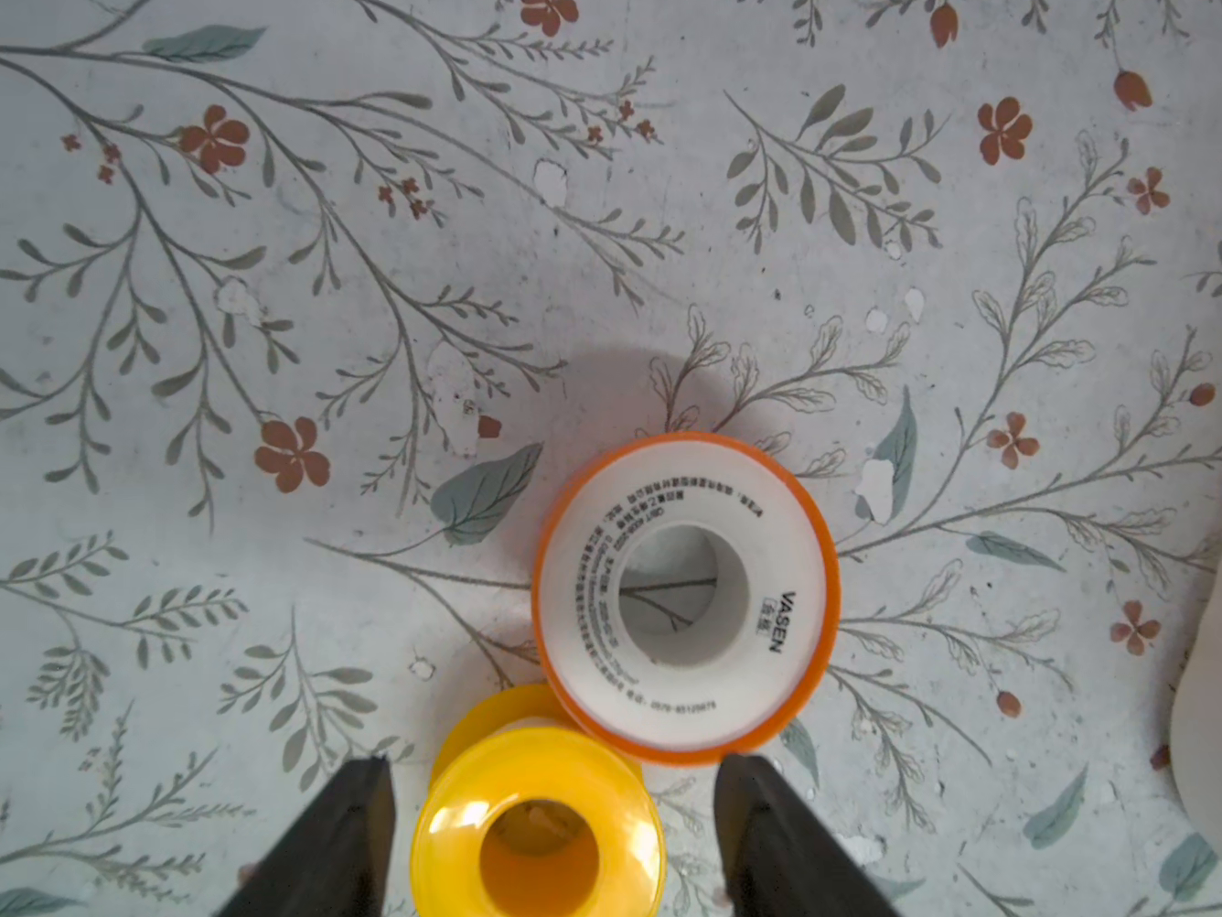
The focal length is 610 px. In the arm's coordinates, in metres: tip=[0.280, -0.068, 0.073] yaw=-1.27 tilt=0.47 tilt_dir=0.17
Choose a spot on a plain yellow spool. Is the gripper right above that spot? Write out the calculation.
Plain yellow spool: at (536, 884)
Going straight down, the gripper lands at: (560, 685)
Offset right in the picture ≈ -0.006 m
Offset up in the picture ≈ -0.049 m
Picture right, in the arm's axes = (cos(yaw), sin(yaw)) = (cos(-1.27), sin(-1.27)) = (0.296, -0.955)
Picture up, in the arm's axes = (-sin(yaw), cos(yaw)) = (0.955, 0.296)
Move = offset right * picture right + offset up * picture up = -0.006 * (0.296, -0.955) + (-0.049) * (0.955, 0.296) = (-0.049, -0.009) m
Target = tip + move = (0.280, -0.068) + (-0.049, -0.009) = (0.231, -0.077) m
Length of the move = sqrt((-0.049)^2 + (-0.009)^2) = 0.050 m
Lined up (within 0.02 m)? 0.050 >= 0.02, so no
